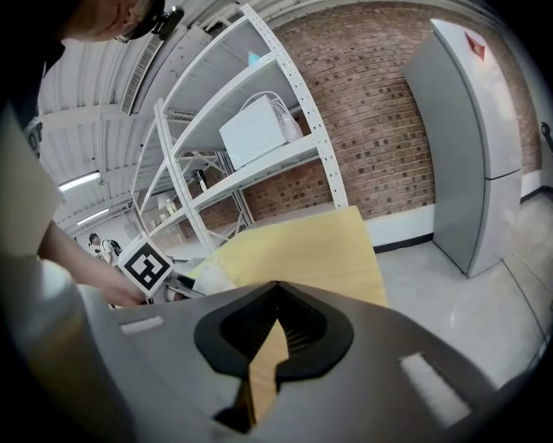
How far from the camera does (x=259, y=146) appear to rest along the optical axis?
51.9 cm

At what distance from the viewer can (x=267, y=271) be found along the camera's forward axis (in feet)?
0.983

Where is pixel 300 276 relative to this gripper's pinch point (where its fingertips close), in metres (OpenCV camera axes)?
(0.045, 0.060, 0.135)

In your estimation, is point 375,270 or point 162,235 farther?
point 162,235

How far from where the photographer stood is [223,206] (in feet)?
5.209

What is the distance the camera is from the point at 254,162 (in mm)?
527

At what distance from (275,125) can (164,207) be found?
172.9cm

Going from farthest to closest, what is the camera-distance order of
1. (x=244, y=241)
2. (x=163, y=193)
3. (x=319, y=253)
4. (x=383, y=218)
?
(x=163, y=193) > (x=383, y=218) > (x=244, y=241) > (x=319, y=253)

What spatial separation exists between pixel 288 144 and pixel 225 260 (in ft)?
1.612

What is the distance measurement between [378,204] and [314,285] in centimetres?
110.5

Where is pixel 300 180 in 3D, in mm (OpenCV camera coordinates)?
(175, -343, 1127)

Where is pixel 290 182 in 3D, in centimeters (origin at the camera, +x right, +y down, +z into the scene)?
(9.3, -33.7, 116.6)

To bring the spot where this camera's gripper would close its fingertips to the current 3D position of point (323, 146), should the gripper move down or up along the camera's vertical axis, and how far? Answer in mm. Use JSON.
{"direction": "up", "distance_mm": 307}

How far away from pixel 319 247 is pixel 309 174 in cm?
91.3

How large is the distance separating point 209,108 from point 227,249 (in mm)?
705

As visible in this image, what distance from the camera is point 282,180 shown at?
1183mm

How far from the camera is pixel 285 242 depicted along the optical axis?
0.398 metres

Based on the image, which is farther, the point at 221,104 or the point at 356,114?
the point at 356,114

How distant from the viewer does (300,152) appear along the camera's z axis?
45.1cm

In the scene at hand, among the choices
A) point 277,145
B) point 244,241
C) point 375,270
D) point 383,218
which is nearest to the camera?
point 375,270

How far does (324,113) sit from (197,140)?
0.986 metres

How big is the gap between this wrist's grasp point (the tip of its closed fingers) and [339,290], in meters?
0.132

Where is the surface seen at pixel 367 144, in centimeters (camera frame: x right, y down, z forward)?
(67.6, -57.5, 82.2)

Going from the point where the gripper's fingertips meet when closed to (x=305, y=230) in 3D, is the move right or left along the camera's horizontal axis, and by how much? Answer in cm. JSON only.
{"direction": "right", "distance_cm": 8.8}

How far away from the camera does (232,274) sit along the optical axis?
0.343 metres

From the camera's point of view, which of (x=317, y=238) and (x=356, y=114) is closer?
(x=317, y=238)

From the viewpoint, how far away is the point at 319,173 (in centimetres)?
104.5
